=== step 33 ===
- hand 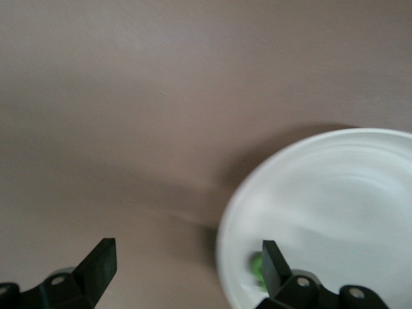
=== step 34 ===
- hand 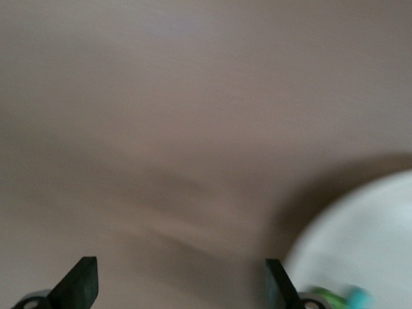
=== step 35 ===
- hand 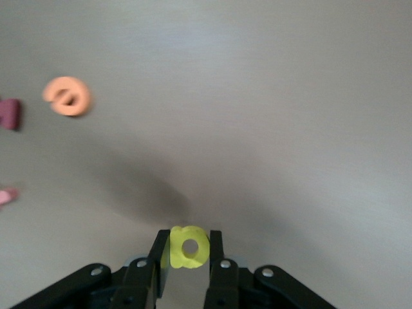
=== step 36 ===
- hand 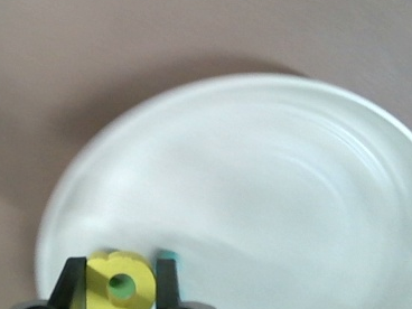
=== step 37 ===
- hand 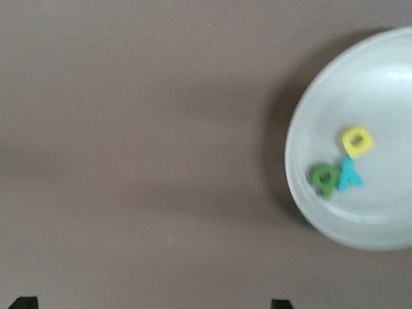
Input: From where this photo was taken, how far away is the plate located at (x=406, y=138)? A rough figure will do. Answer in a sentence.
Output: As far as I can tell, the plate located at (x=406, y=138) is 14 inches from the camera.
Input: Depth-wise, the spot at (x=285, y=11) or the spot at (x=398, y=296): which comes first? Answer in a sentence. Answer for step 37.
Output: Measured from the camera, the closer of the spot at (x=285, y=11) and the spot at (x=398, y=296) is the spot at (x=285, y=11).
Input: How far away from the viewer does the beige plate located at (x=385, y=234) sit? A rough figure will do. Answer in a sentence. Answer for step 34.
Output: The depth of the beige plate located at (x=385, y=234) is 8 inches.
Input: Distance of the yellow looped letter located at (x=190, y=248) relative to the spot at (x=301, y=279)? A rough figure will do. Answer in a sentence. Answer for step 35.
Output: The segment joining the spot at (x=301, y=279) and the yellow looped letter located at (x=190, y=248) has a length of 4 inches.
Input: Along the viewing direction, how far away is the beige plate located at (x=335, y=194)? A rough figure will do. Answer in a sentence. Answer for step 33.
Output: The beige plate located at (x=335, y=194) is at a depth of 8 inches.
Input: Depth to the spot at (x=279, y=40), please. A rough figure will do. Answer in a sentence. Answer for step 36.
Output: The camera depth at the spot at (x=279, y=40) is 8 inches.
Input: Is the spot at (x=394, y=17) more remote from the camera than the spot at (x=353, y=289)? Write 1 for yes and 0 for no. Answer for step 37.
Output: 0
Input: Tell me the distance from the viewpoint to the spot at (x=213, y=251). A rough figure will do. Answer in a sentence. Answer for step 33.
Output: Seen from the camera, the spot at (x=213, y=251) lies at a depth of 9 inches.
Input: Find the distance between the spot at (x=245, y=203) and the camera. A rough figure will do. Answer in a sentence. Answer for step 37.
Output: The spot at (x=245, y=203) lies at roughly 15 inches from the camera.
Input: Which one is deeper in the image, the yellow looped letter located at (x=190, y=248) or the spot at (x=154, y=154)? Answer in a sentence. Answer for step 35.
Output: Between the yellow looped letter located at (x=190, y=248) and the spot at (x=154, y=154), the one that lies farther from the camera is the spot at (x=154, y=154).
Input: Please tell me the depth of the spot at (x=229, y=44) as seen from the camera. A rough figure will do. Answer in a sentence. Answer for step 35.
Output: The camera is separated from the spot at (x=229, y=44) by 7 inches.
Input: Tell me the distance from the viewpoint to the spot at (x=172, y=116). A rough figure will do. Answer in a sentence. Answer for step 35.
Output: From where the picture was taken, the spot at (x=172, y=116) is about 7 inches away.
